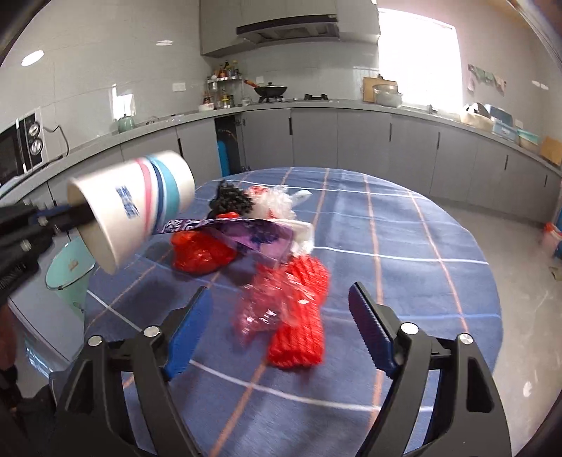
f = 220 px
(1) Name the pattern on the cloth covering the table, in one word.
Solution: Plaid
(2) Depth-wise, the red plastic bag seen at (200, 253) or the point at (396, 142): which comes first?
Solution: The red plastic bag seen at (200, 253), it seems.
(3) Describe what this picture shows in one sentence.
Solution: A black gripper reaches toward a cloth-covered table with crumpled wrappers and bags on it, while another gripper holds a white cylindrical container in a kitchen with grey cabinets.
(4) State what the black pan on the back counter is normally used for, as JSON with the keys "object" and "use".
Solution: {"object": "pan", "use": "cooking food"}
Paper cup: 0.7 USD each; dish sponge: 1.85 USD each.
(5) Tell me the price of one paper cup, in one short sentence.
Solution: One paper cup costs 0.7 USD.
